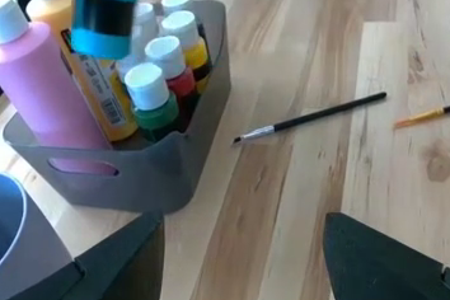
Prompt: When the tray at column 130, row 172 is moved to the pink bottle at column 36, row 88, does it go right or left in the photo?
a: left
b: right
Response: a

Prompt: Which way in the image, up or down, should the robot move the pink bottle at column 36, row 88 to put it at the tray at column 130, row 172?
a: down
b: up
Response: a

